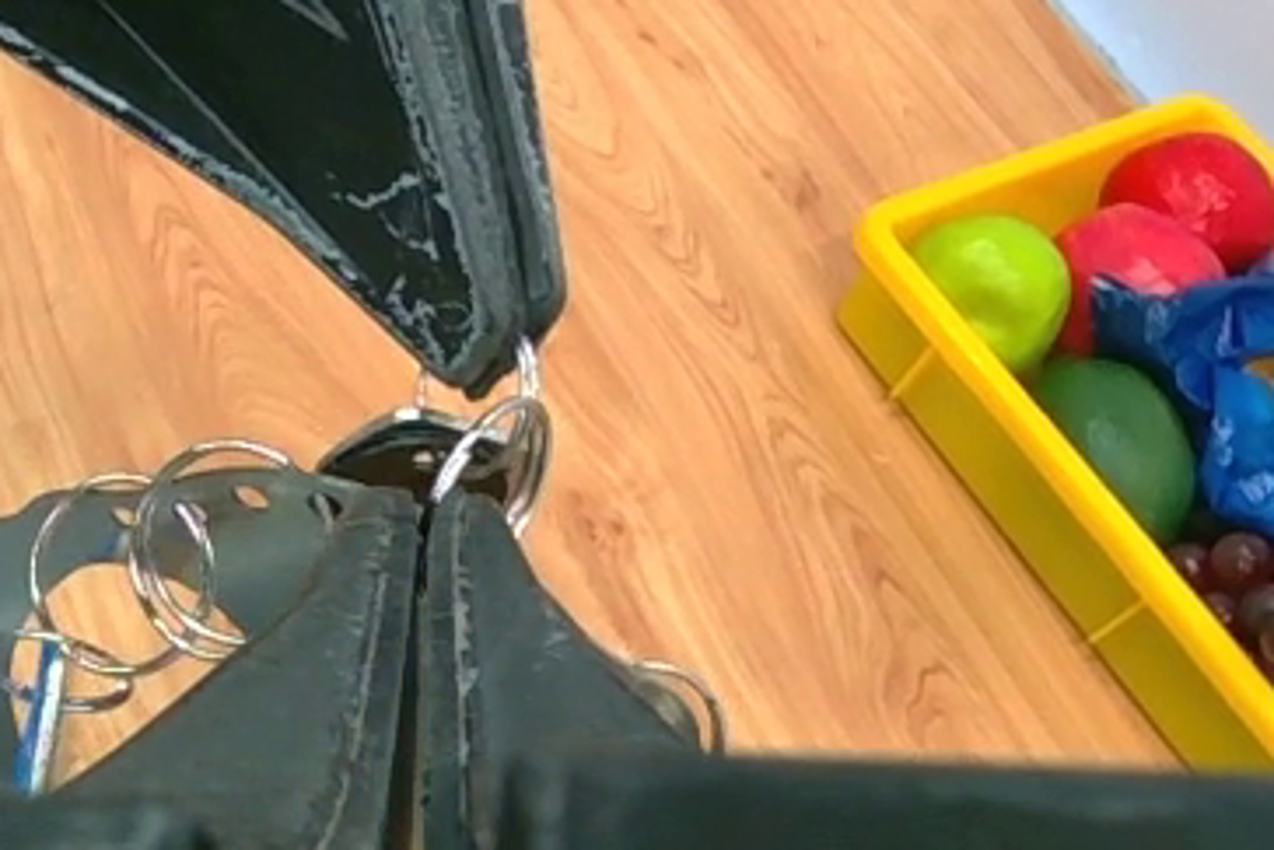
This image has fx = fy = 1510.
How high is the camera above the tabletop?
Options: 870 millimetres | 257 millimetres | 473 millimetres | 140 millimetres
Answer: 473 millimetres
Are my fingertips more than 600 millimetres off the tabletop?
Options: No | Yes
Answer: No
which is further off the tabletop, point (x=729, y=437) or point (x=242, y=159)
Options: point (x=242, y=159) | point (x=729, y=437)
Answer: point (x=242, y=159)
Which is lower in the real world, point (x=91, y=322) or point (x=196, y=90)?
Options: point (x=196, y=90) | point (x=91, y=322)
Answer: point (x=91, y=322)
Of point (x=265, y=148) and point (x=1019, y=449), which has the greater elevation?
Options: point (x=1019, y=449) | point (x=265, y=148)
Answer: point (x=265, y=148)
